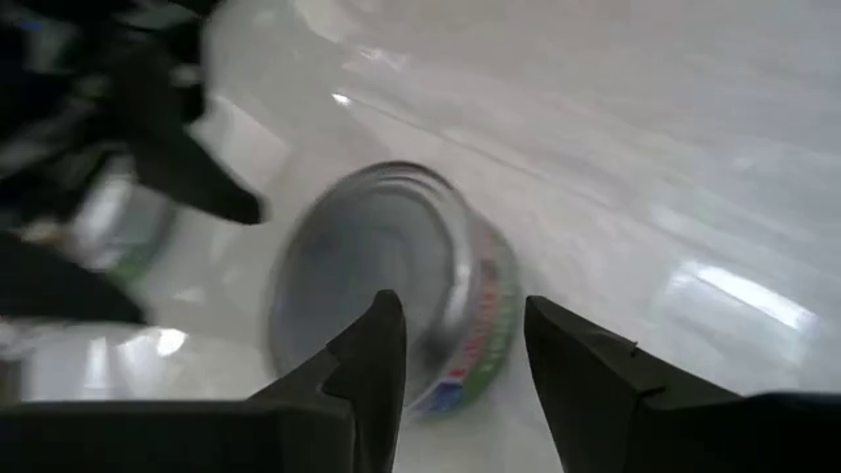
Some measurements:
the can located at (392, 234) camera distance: 5.2 inches
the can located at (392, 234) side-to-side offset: 0.8 inches to the left
